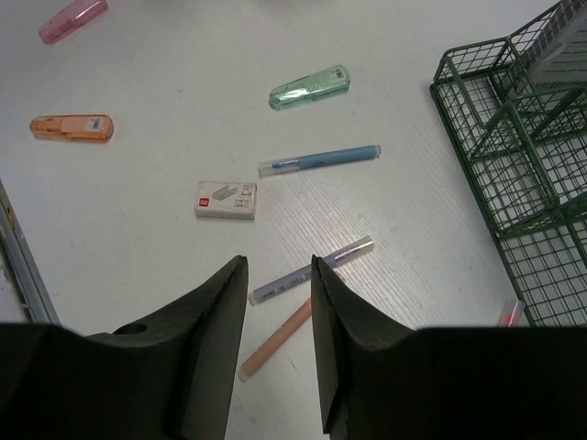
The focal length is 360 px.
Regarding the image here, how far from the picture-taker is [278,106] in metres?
0.375

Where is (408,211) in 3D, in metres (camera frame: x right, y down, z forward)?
(0.107, -0.013, 0.335)

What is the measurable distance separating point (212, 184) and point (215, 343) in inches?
10.34

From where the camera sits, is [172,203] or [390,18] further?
[390,18]

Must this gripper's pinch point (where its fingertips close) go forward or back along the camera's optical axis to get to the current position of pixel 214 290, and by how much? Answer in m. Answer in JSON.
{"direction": "back", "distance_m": 0.045}

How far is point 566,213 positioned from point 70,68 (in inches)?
19.53

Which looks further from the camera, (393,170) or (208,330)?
(393,170)

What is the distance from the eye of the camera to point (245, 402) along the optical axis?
291mm

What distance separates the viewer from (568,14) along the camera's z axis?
10.79 inches

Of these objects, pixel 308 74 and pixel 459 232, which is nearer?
pixel 459 232

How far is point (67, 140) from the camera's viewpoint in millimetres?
373

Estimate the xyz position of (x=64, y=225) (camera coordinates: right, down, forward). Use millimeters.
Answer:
(-222, -1, 345)

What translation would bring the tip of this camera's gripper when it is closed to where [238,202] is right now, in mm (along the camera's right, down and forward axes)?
(-45, -38, 180)

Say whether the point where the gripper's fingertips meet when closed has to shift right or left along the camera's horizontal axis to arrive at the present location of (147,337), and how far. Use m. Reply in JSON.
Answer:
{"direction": "left", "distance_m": 0.021}

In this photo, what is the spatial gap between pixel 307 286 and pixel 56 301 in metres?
0.229

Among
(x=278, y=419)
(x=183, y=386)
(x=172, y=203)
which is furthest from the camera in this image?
(x=172, y=203)

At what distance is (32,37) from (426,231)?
494 millimetres

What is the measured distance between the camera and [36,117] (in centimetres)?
37.4

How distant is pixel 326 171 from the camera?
351 mm

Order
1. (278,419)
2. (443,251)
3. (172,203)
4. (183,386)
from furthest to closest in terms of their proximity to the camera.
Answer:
(172,203) > (443,251) > (278,419) > (183,386)

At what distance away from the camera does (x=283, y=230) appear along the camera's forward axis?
1.097 ft

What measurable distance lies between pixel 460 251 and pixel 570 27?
0.632 feet

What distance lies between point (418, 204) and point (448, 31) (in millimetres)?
213

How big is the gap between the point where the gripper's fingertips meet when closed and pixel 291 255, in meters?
0.178

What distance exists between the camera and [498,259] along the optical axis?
0.319 m

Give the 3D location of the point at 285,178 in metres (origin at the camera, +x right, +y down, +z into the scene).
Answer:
(-0.008, -0.046, 0.350)

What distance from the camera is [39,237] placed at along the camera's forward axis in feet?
1.124
